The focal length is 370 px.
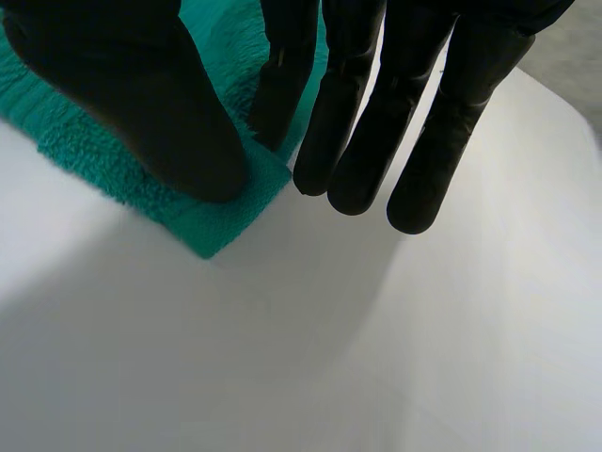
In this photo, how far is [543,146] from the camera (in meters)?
0.34

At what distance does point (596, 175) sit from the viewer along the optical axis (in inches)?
14.15

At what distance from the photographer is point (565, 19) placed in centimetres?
45.8

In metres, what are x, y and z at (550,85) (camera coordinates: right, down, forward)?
(0.346, -0.188, 0.502)

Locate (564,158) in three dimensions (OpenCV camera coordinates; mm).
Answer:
(252, -61, 346)

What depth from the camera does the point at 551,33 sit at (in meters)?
0.47

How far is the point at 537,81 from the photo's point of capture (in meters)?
0.50

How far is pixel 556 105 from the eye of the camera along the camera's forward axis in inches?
18.08

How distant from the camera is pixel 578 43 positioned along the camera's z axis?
1.531ft

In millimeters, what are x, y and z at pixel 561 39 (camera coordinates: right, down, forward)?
(338, -236, 471)

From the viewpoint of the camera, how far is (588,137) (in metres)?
0.43

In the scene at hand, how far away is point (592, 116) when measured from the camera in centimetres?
50.3
